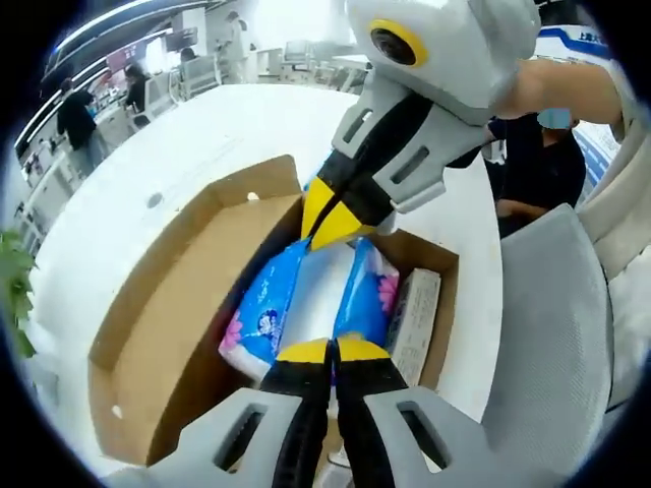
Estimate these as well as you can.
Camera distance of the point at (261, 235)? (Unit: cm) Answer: 16.5 centimetres
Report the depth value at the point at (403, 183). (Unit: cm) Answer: 10.6 centimetres
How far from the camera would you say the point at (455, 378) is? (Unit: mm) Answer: 178 millimetres
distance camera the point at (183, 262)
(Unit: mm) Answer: 203 millimetres
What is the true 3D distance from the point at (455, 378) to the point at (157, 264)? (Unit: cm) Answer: 37.2 centimetres
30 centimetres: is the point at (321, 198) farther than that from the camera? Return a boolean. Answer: False
